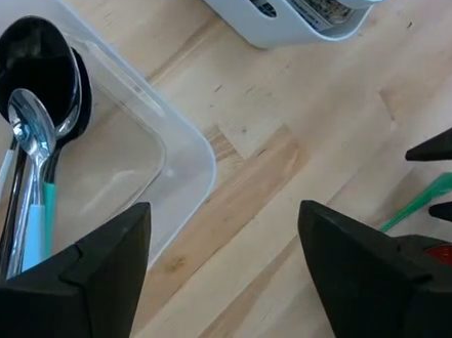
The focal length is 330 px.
The approach depth from the fingertips to the spoon seen at (33,127) is about 89 millimetres.
The end effector points straight at the spoon seen at (33,127) after shifting 105 millimetres left and 6 millimetres up.
